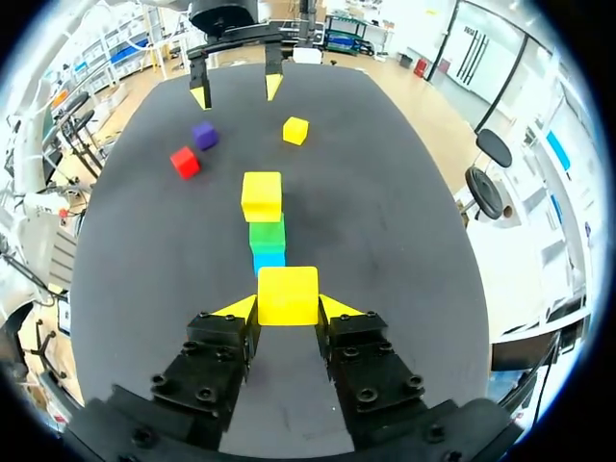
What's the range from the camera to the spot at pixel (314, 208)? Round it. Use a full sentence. The spot at pixel (314, 208) lies at roughly 10 inches from the camera.
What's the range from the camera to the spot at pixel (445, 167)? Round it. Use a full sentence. The spot at pixel (445, 167) lies at roughly 59 inches from the camera.
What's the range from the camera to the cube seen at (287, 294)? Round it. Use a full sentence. The cube seen at (287, 294) lies at roughly 4 inches from the camera.
